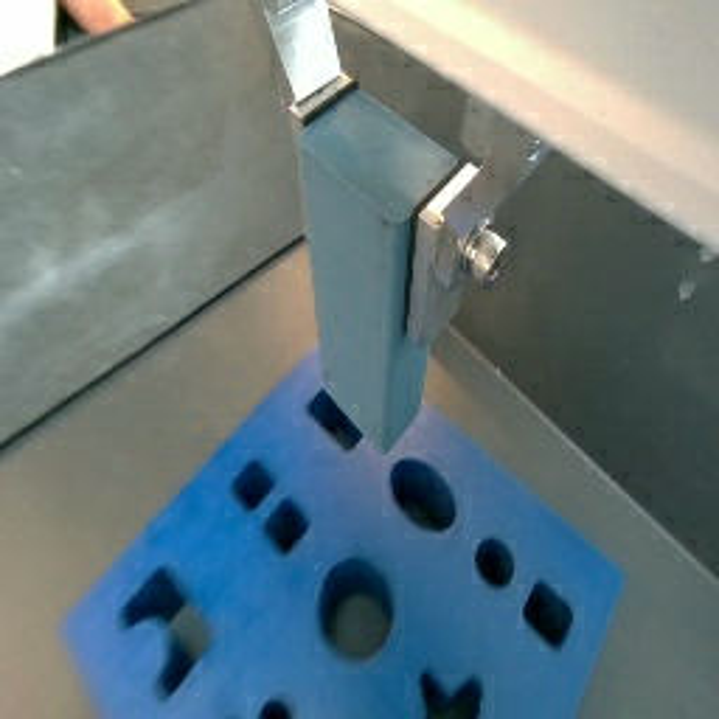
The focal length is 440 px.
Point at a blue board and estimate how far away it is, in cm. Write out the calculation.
Position in the image: (304, 571)
Opposite edges: (139, 537), (579, 537)
Span in the image = 579 - 139 = 440 px
Actual span: about 26.2 cm
Distance from the camera = focal length * actual span / span in the image = 440 * 26.2 / 440 = 26.2 cm
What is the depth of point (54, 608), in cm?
29.5
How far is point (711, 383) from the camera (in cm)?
25.8
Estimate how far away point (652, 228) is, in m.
0.262
